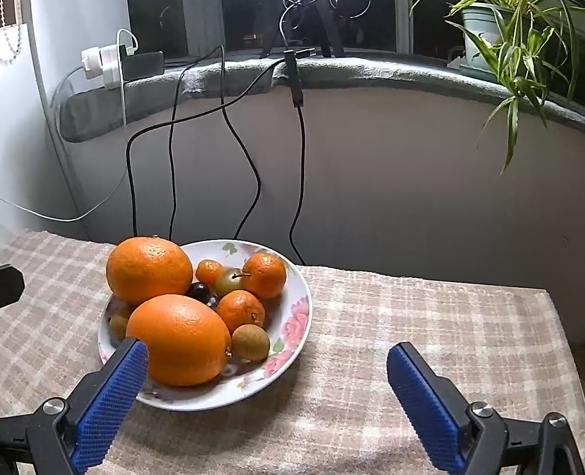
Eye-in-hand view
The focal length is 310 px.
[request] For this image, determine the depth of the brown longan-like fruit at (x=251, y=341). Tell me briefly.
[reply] The brown longan-like fruit at (x=251, y=341) is at a depth of 0.199 m.
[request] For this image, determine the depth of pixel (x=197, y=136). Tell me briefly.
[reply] Pixel (x=197, y=136) is at a depth of 0.404 m.
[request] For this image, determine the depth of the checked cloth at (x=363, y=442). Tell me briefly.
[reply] The checked cloth at (x=363, y=442) is at a depth of 0.168 m.
